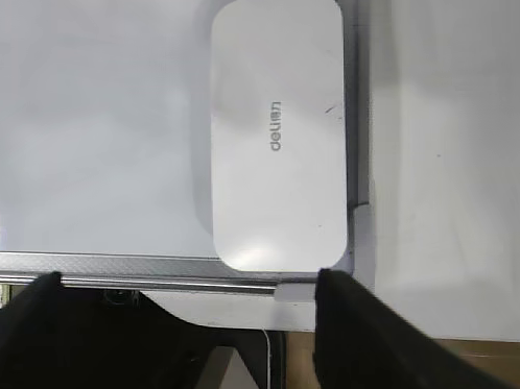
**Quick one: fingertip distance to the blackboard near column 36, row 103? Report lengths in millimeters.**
Close to 210 mm.

